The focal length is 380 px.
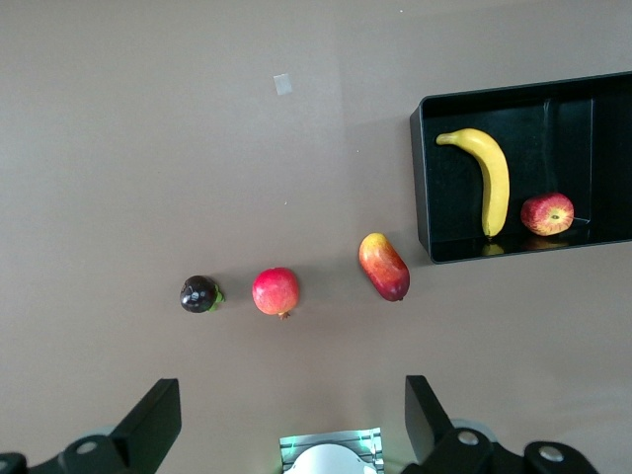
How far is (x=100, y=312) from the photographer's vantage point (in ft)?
2.239

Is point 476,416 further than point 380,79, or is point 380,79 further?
point 476,416

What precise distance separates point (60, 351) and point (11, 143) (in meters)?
0.371

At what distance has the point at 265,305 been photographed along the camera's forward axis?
614 millimetres

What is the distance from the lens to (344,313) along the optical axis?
0.686 m

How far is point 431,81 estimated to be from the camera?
24.07 inches

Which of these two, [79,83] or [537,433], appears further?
[537,433]

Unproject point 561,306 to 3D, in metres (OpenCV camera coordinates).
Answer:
(0.439, 0.118, 0.687)

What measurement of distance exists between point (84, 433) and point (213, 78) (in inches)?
27.58

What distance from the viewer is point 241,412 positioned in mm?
723

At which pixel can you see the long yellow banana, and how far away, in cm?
(487, 174), 61.3 cm

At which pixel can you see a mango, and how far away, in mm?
[383, 267], 618 mm

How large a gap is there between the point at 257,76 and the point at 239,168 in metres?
0.148

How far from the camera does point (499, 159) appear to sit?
59.9 centimetres

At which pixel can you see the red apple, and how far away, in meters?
(546, 213), 0.595 meters

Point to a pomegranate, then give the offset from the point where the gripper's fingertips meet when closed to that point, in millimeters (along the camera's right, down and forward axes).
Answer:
(276, 292), offset (-58, 20, 447)

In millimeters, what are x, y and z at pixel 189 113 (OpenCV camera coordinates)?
(-210, -207, 616)

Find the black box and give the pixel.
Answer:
[422, 178]

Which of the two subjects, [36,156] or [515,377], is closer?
[36,156]

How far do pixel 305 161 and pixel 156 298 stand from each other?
0.358m

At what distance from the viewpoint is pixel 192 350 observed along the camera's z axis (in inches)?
27.47

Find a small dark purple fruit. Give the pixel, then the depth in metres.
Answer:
(200, 295), 0.623 metres

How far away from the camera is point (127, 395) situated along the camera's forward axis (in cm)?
71.5
